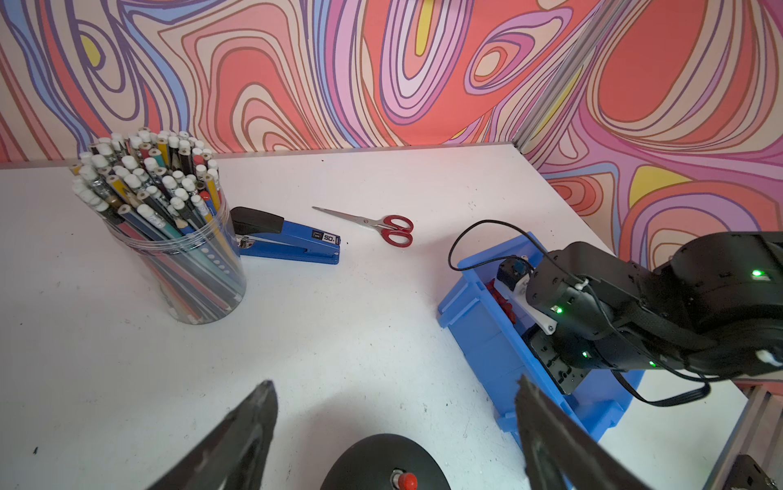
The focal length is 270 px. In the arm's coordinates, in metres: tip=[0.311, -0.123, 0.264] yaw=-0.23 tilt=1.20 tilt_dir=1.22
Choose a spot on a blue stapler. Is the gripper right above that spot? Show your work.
Blue stapler: at (270, 237)
Going straight down, the gripper lands at: (319, 460)
Offset right in the picture ≈ -0.106 m
Offset up in the picture ≈ 0.220 m
Picture right, in the arm's axes = (cos(yaw), sin(yaw)) = (cos(-0.23), sin(-0.23)) = (0.974, -0.228)
Picture up, in the arm's axes = (-sin(yaw), cos(yaw)) = (0.228, 0.974)
Move = offset right * picture right + offset up * picture up = -0.106 * (0.974, -0.228) + 0.220 * (0.228, 0.974) = (-0.053, 0.238) m
Target = tip + move = (0.311, -0.123) + (-0.053, 0.238) = (0.258, 0.115) m
Distance to move = sqrt((-0.053)^2 + 0.238^2) = 0.244 m
Lined up (within 0.02 m)? 0.244 >= 0.02, so no
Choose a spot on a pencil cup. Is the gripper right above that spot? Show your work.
Pencil cup: at (194, 266)
Going straight down, the gripper lands at: (319, 460)
Offset right in the picture ≈ -0.144 m
Offset up in the picture ≈ 0.122 m
Picture right, in the arm's axes = (cos(yaw), sin(yaw)) = (cos(-0.23), sin(-0.23)) = (0.974, -0.228)
Picture up, in the arm's axes = (-sin(yaw), cos(yaw)) = (0.228, 0.974)
Move = offset right * picture right + offset up * picture up = -0.144 * (0.974, -0.228) + 0.122 * (0.228, 0.974) = (-0.112, 0.152) m
Target = tip + move = (0.311, -0.123) + (-0.112, 0.152) = (0.199, 0.029) m
Distance to move = sqrt((-0.112)^2 + 0.152^2) = 0.189 m
Lined up (within 0.02 m)? 0.189 >= 0.02, so no
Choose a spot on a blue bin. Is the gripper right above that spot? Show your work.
Blue bin: at (496, 351)
Going straight down, the gripper lands at: (319, 460)
Offset right in the picture ≈ 0.190 m
Offset up in the picture ≈ 0.100 m
Picture right, in the arm's axes = (cos(yaw), sin(yaw)) = (cos(-0.23), sin(-0.23)) = (0.974, -0.228)
Picture up, in the arm's axes = (-sin(yaw), cos(yaw)) = (0.228, 0.974)
Move = offset right * picture right + offset up * picture up = 0.190 * (0.974, -0.228) + 0.100 * (0.228, 0.974) = (0.208, 0.054) m
Target = tip + move = (0.311, -0.123) + (0.208, 0.054) = (0.519, -0.069) m
Distance to move = sqrt(0.208^2 + 0.054^2) = 0.215 m
Lined up (within 0.02 m)? 0.215 >= 0.02, so no
